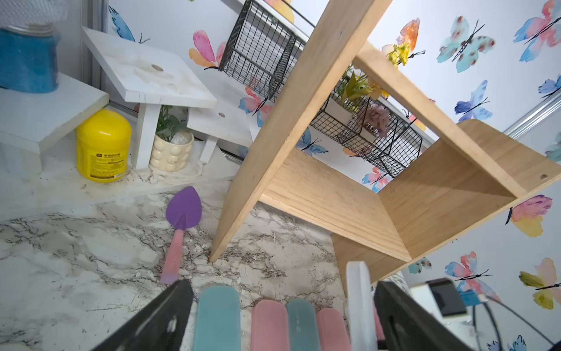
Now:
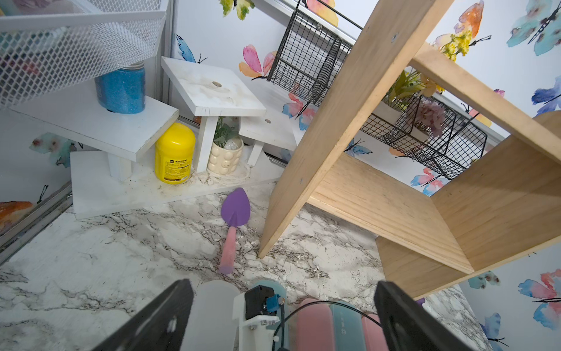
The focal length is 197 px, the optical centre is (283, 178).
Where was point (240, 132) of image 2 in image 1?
[189, 125]
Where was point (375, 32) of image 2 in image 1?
[325, 29]
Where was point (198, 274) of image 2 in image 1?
[134, 286]
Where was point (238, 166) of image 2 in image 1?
[189, 163]
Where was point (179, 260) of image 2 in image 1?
[109, 272]
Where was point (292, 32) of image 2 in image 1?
[247, 23]
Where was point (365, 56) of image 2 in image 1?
[315, 52]
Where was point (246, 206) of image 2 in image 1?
[197, 206]
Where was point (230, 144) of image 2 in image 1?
[179, 138]
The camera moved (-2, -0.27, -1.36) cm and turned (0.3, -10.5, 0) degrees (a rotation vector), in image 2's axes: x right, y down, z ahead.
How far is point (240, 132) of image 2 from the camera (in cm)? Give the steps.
Match in image 1: (189, 125)
Lens distortion: small
Corrected for the turn = (189, 125) rotated by (-0.3, 10.5, 0) degrees = (230, 130)
Parallax in x = 230 - 240 = -10 px
Pixels from centre = 230 - 283 = -53 px
Depth = (focal length × move right - pixels from centre × move ahead) / parallax = (197 × (-2) - (-53) × (-1.36)) / (-10) = (-394 - 72.08) / (-10) = -466.08 / (-10) = 46.6 cm
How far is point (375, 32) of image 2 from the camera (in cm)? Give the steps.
Match in image 1: (325, 29)
Lens distortion: small, but non-square pixels can throw off triangulation
Estimated depth ≈ 27.6 cm
